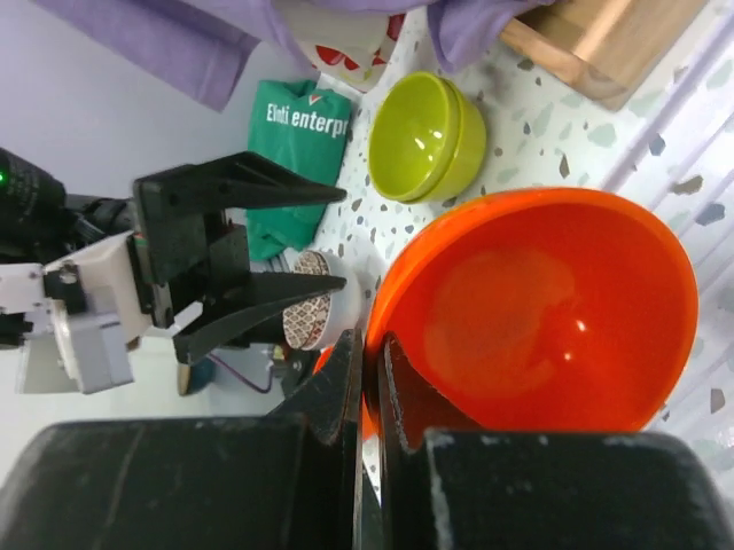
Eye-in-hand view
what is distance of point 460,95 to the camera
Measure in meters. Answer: 0.365 meters
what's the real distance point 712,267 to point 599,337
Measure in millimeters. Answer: 133 millimeters
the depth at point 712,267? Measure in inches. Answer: 9.8 inches
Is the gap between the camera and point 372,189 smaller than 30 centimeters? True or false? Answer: False
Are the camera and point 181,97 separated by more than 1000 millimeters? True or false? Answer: False
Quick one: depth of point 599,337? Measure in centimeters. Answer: 16.9 centimeters
